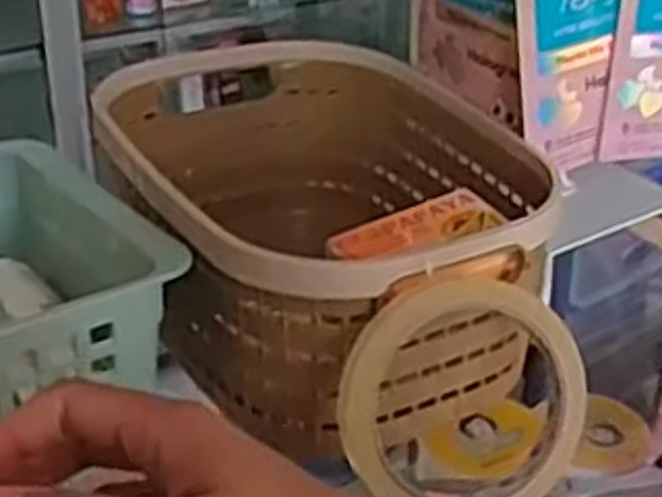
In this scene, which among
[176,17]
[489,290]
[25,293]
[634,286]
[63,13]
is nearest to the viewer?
[489,290]

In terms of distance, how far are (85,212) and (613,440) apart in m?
0.413

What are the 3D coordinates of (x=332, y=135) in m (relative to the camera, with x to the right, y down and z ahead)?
(0.001, -0.061, 0.629)

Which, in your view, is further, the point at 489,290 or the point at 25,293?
the point at 25,293

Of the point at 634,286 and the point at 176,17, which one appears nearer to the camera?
the point at 634,286

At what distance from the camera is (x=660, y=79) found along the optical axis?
1.698ft

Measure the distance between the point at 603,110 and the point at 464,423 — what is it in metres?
0.260

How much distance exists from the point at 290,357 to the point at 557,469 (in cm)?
11.4

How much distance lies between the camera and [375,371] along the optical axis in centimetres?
42.0

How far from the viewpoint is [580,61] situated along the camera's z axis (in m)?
0.507

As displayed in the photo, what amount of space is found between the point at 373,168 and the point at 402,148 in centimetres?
2.6

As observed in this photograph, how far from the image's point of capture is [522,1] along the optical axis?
482 millimetres

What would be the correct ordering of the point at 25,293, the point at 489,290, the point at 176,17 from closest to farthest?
the point at 489,290
the point at 25,293
the point at 176,17

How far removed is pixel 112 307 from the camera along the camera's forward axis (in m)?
0.442

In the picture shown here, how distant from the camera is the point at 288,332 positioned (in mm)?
439

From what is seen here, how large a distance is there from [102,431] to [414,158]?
0.291m

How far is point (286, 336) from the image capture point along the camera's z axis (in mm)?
441

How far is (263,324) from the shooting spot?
0.442 m

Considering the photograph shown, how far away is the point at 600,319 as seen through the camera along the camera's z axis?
80.0cm

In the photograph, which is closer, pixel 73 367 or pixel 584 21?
pixel 73 367

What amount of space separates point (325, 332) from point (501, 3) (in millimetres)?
175

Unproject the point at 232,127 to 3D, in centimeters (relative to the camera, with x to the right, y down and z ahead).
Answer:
(-5.3, -6.7, 64.9)

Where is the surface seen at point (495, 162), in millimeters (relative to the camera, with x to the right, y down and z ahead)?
(76, -40, 531)
